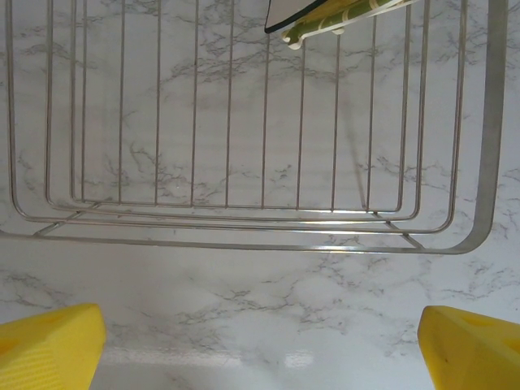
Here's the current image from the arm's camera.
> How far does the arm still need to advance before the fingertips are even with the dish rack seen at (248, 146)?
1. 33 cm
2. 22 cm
2.
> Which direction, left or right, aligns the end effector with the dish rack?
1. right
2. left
2.
